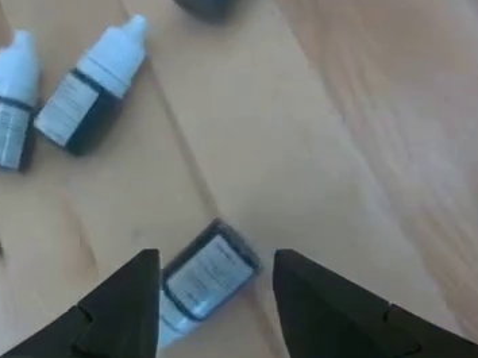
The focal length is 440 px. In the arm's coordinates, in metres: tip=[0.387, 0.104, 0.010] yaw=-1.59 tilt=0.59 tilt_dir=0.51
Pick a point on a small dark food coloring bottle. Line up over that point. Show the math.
Small dark food coloring bottle: at (211, 269)
Going straight down, the gripper lands at: (222, 264)
Error right in the image ≈ -0.003 m
Error up in the image ≈ -0.001 m
Image right, in the arm's axes = (cos(yaw), sin(yaw)) = (cos(-1.59), sin(-1.59)) = (-0.019, -1.000)
Image up, in the arm's axes = (-sin(yaw), cos(yaw)) = (1.000, -0.019)
Move = error right × image right + error up × image up = -0.003 × (-0.019, -1.000) + (-0.001) × (1.000, -0.019) = (-0.001, 0.003) m
New position = tip + move = (0.387, 0.104) + (-0.001, 0.003) = (0.386, 0.107) m
Length of the move = √((-0.001)² + 0.003²) = 0.003 m
Already lined up (within 0.02 m)? 0.003 < 0.02, so yes
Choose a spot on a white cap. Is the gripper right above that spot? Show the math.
White cap: at (110, 64)
Going straight down, the gripper lands at: (222, 264)
Error right in the image ≈ -0.034 m
Error up in the image ≈ 0.059 m
Image right, in the arm's axes = (cos(yaw), sin(yaw)) = (cos(-1.59), sin(-1.59)) = (-0.019, -1.000)
Image up, in the arm's axes = (-sin(yaw), cos(yaw)) = (1.000, -0.019)
Move = error right × image right + error up × image up = -0.034 × (-0.019, -1.000) + 0.059 × (1.000, -0.019) = (0.060, 0.033) m
New position = tip + move = (0.387, 0.104) + (0.060, 0.033) = (0.447, 0.137) m
Length of the move = √(0.060² + 0.033²) = 0.068 m
Lined up (within 0.02 m)? 0.068 ≥ 0.02, so no
